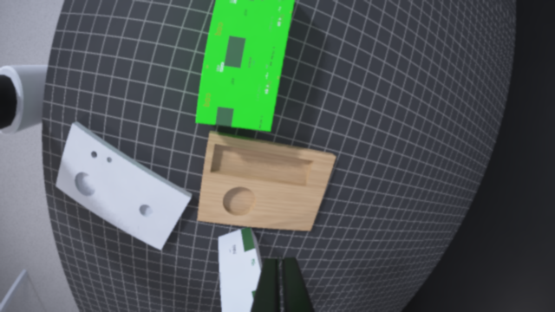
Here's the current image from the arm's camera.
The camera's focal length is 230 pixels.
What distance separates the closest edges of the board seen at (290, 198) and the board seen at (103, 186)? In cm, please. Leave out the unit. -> 1.0
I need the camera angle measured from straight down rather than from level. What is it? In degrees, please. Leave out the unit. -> 23
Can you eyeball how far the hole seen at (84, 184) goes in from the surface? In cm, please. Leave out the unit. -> 0.7
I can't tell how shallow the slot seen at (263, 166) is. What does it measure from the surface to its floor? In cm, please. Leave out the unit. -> 0.9
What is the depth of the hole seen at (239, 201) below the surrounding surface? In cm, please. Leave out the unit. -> 0.9
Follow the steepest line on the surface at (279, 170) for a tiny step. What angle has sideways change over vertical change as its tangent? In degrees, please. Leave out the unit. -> 90
